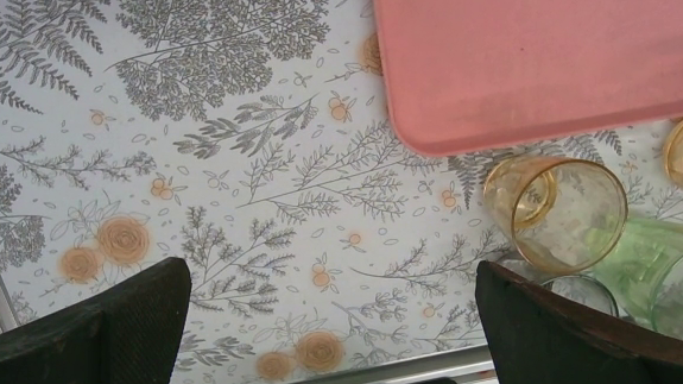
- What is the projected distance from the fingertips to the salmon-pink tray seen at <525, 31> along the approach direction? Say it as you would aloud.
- Twenty-three centimetres.
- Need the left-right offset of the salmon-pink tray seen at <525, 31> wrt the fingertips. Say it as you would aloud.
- Right fourteen centimetres.
